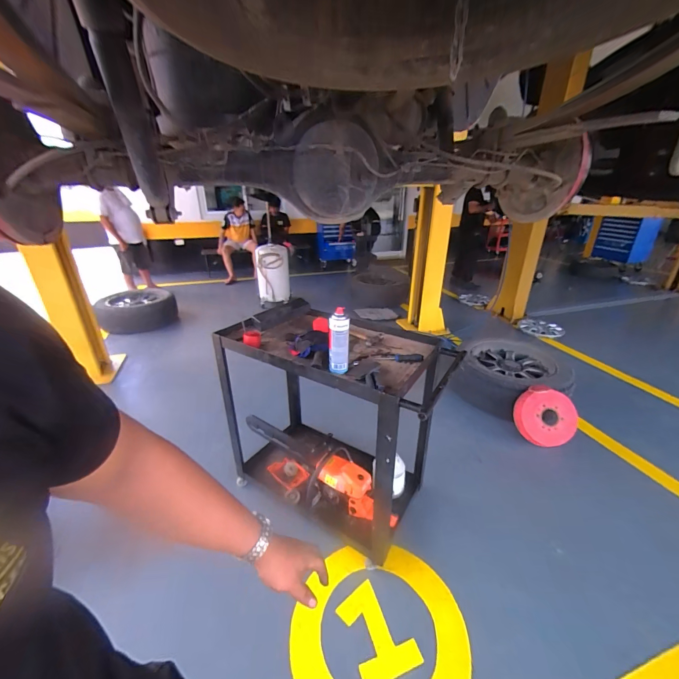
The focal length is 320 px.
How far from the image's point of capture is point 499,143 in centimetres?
100.1

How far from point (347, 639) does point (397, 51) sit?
5.253 feet

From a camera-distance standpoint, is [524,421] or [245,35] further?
[524,421]

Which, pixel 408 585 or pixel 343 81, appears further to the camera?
pixel 408 585

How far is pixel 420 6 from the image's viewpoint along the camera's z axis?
568 mm

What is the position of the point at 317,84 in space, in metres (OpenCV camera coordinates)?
(-0.042, -0.491, 0.619)

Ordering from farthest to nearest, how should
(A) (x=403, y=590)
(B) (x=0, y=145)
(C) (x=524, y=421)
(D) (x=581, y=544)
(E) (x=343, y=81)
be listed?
(C) (x=524, y=421) > (D) (x=581, y=544) > (A) (x=403, y=590) > (B) (x=0, y=145) > (E) (x=343, y=81)

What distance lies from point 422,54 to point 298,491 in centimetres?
157.1

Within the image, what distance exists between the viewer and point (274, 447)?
5.752 ft

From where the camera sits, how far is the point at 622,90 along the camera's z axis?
66.8cm

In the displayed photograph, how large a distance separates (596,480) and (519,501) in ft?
1.35

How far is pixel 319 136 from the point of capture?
2.559 ft

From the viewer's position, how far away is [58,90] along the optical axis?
1.776 ft

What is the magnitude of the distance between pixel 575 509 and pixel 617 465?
1.089ft

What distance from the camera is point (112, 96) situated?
653 millimetres

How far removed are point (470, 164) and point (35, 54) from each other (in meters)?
0.96

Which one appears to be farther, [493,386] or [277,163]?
[493,386]

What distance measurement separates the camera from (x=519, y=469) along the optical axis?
5.720ft

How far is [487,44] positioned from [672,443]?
237.6 cm

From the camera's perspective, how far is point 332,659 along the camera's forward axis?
3.425 feet

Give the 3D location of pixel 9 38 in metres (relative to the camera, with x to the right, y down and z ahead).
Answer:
(-0.441, -0.401, 0.430)

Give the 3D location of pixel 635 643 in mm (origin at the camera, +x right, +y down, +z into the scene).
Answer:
(996, 1022, 1083)

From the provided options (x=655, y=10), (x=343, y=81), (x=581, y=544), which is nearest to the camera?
(x=655, y=10)
